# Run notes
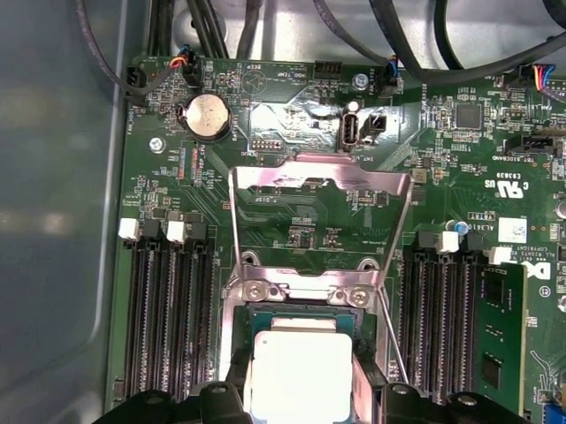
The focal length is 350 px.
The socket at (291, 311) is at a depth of one hundred fifty-seven millimetres.
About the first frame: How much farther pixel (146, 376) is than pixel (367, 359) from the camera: twenty-two millimetres.
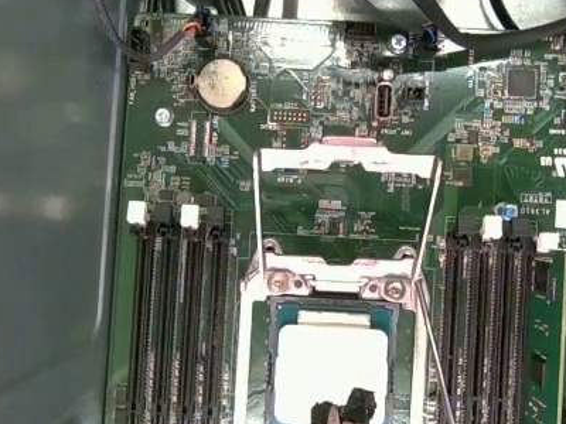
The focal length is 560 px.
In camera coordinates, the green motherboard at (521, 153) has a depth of two hundred twenty-seven millimetres.
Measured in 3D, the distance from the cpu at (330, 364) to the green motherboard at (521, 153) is one hundred sixteen millimetres.
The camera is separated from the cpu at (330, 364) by two hundred twenty-one millimetres.
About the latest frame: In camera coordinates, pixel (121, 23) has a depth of two hundred twenty-nine millimetres.
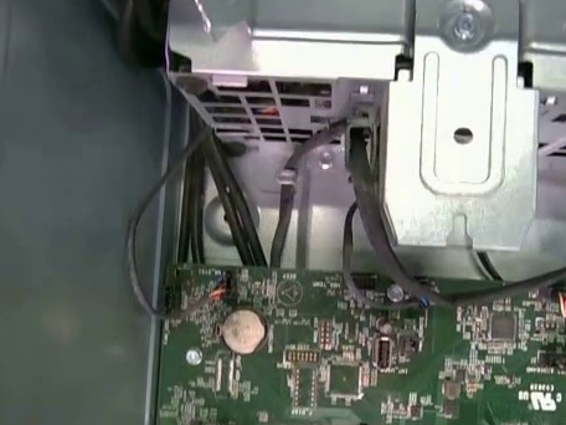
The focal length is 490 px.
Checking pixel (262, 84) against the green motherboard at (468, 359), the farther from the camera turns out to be the green motherboard at (468, 359).
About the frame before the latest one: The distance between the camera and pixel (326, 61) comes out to two hundred thirty-two millimetres.
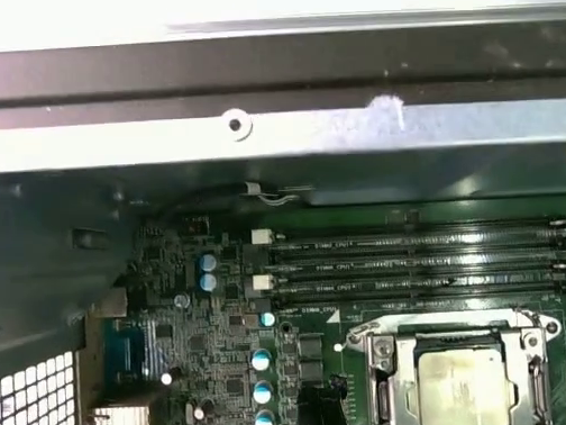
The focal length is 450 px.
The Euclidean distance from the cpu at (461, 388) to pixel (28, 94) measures two hundred three millimetres.
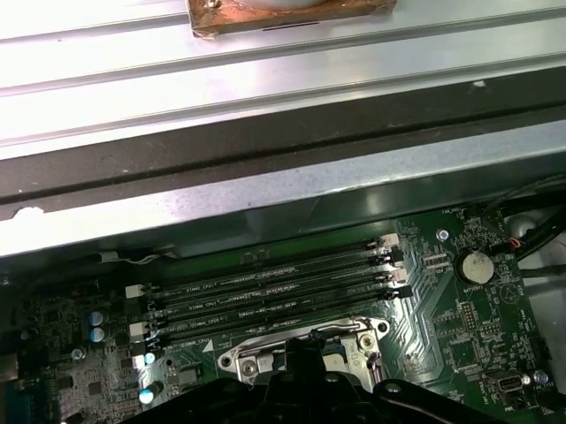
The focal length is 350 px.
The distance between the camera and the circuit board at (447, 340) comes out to two hundred twelve millimetres.
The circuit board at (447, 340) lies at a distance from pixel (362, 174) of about one hundred eighty-five millimetres.
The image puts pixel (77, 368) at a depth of two hundred millimetres.
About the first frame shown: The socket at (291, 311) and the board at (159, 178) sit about eighty-eight millimetres from each other.
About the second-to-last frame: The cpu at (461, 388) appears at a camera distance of one hundred ninety-nine millimetres.
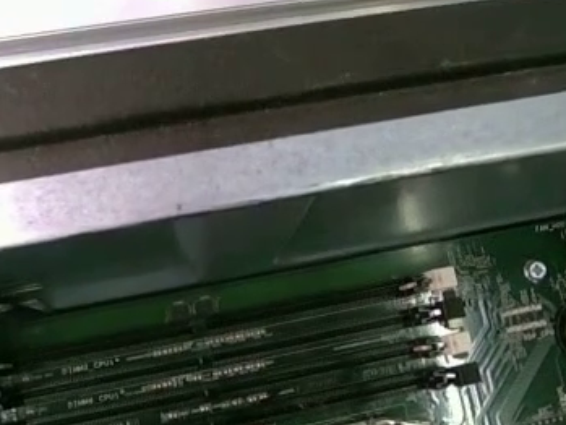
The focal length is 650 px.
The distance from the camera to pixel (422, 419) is two hundred twelve millimetres.
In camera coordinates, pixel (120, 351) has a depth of two hundred five millimetres.
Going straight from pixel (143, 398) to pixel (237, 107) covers one hundred fifty-seven millimetres.
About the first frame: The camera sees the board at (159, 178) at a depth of one hundred sixty-six millimetres.
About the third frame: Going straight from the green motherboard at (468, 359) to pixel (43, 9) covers two hundred fourteen millimetres.
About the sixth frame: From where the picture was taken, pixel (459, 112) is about seventy-one millimetres away.
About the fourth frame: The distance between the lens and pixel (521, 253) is two hundred ten millimetres.
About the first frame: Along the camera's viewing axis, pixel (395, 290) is one hundred sixty-one millimetres out.
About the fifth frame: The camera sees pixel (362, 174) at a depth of seventy-one millimetres.
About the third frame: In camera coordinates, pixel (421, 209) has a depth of one hundred fifty-four millimetres.
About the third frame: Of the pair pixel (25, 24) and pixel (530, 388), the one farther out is pixel (530, 388).
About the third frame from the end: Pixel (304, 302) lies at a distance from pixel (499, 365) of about ninety-five millimetres.
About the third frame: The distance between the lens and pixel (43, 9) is one hundred forty-one millimetres.
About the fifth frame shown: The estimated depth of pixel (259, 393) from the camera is one hundred four millimetres.
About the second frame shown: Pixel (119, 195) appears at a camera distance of two hundred thirty-seven millimetres.
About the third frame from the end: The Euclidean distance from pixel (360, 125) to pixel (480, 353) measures one hundred seventy-three millimetres.
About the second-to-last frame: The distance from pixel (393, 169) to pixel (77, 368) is two hundred fourteen millimetres.
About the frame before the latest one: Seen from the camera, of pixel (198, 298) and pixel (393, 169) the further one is pixel (198, 298).
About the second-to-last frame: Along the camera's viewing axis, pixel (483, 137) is seventy-three millimetres out.
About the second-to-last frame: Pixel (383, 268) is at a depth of two hundred eleven millimetres.
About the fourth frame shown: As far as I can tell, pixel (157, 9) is two hundred forty-five millimetres from the camera.
